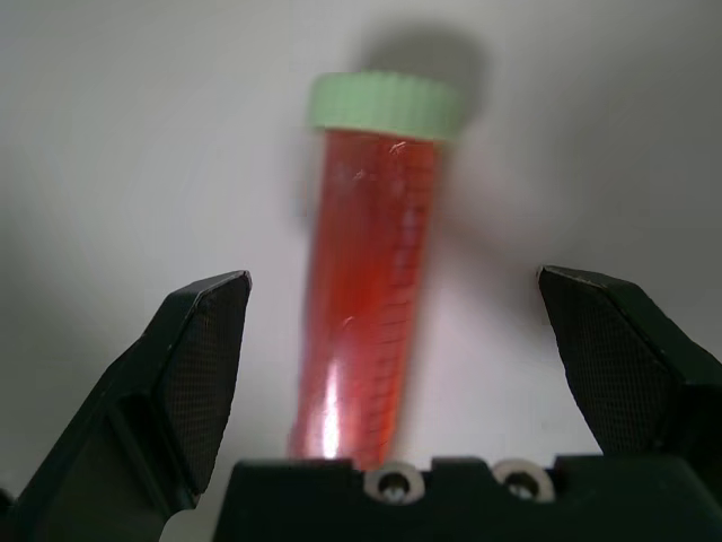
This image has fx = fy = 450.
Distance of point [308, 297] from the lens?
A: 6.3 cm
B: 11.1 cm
B
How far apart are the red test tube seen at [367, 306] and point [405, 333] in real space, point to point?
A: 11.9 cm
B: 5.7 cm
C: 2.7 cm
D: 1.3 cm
D
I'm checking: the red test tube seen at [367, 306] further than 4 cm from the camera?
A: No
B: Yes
B
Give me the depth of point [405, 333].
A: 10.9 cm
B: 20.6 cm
A
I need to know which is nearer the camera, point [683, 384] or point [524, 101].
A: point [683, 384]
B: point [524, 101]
A
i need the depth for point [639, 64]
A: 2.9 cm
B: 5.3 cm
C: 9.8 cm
C
